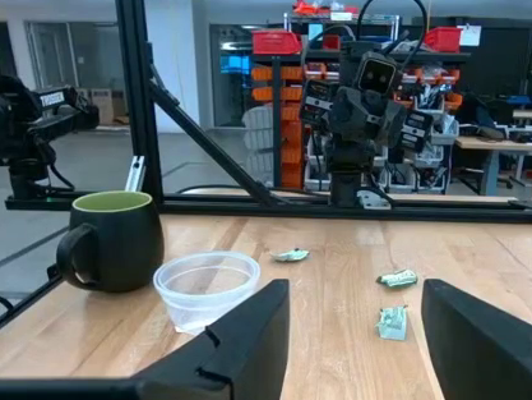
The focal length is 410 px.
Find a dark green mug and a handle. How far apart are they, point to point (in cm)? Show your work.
Dark green mug: pixel (112, 243), depth ≈ 44.0 cm
Handle: pixel (81, 235), depth ≈ 41.7 cm
Difference across the image ≈ 2.4 cm
Depth difference = 44.0 - 41.7 = 2.3 cm
Straight-line distance = sqrt(difference across the image^2 + depth difference^2) = sqrt(2.4^2 + 2.3^2) = 3.3 cm
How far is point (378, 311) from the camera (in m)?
0.459
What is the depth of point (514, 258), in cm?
59.9
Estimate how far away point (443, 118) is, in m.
2.237
